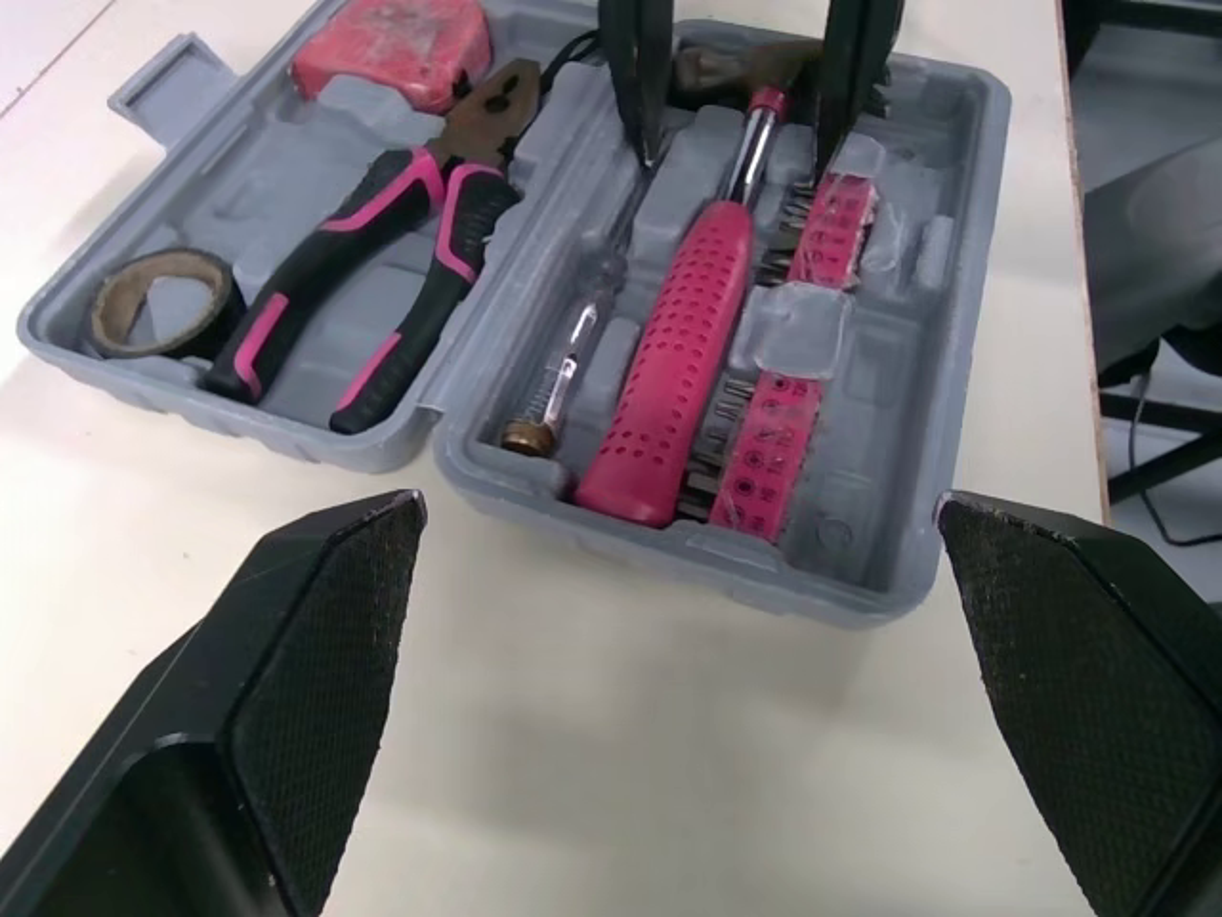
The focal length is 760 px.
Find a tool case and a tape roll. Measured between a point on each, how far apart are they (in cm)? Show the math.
Tool case: at (260, 161), depth: about 25.3 cm
Tape roll: at (121, 300), depth: about 22.0 cm
Difference in the image plane: about 6.0 cm
Depth difference = 25.3 - 22.0 = 3.3 cm
Total distance = sqrt(difference in the image plane^2 + depth difference^2) = sqrt(6.0^2 + 3.3^2) = 6.8 cm
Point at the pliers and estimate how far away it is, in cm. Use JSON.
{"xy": [451, 176], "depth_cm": 23.1}
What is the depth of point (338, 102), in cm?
25.7
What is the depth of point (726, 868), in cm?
15.2
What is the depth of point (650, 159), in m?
0.24
